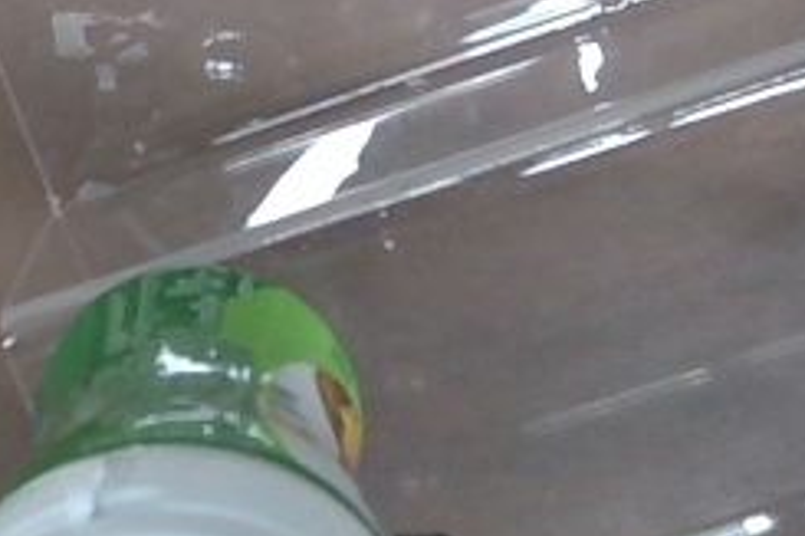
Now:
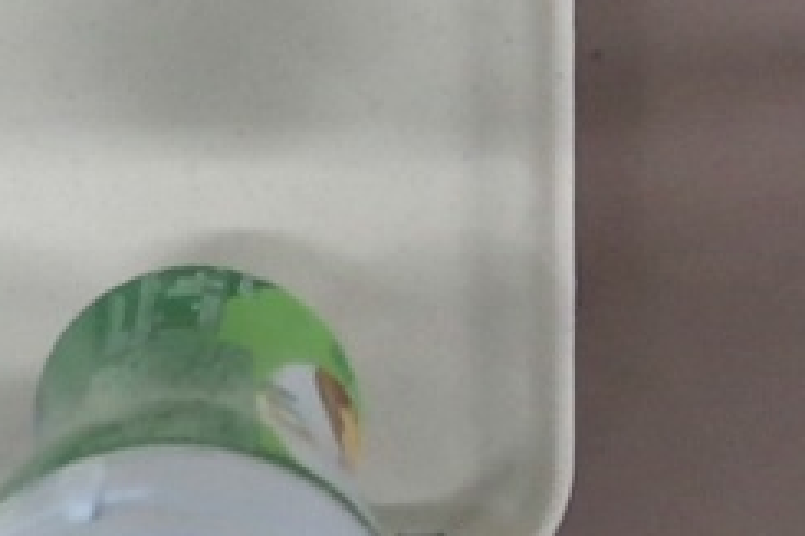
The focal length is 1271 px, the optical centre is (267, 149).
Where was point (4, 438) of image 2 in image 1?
out of view
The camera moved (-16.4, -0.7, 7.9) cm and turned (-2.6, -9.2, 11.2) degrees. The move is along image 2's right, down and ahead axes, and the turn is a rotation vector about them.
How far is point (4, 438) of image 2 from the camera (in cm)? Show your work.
In image 1: out of view, so can't triangulate
Estimated depth ≈ 26.0 cm
